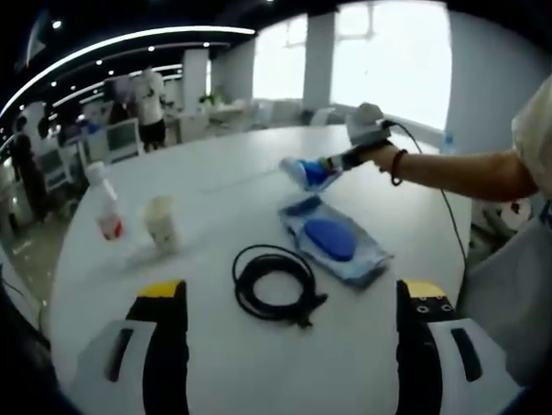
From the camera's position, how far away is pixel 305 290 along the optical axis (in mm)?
228

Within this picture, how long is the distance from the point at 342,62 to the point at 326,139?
2.12 metres

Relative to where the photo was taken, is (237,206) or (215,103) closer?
(237,206)

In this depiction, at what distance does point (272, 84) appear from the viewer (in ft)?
11.38

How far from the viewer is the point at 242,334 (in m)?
0.19

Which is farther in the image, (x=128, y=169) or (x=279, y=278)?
(x=128, y=169)

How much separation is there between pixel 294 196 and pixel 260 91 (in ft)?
13.96

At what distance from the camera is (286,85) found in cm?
319.9

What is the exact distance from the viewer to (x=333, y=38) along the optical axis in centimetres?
197.2

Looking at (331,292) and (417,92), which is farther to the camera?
(417,92)

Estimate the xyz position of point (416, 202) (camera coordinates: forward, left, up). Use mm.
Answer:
(441, -389, 9)

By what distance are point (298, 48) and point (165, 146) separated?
9.150ft

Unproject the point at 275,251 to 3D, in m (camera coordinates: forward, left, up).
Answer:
(0.308, 0.002, -0.071)

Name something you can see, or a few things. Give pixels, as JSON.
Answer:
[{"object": "black coiled cable", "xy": [272, 281]}]

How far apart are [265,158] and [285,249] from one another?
0.48 meters

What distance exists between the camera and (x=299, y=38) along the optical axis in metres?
2.48

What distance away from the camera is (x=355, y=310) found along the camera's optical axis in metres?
0.21

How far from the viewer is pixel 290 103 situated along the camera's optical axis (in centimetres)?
230.4
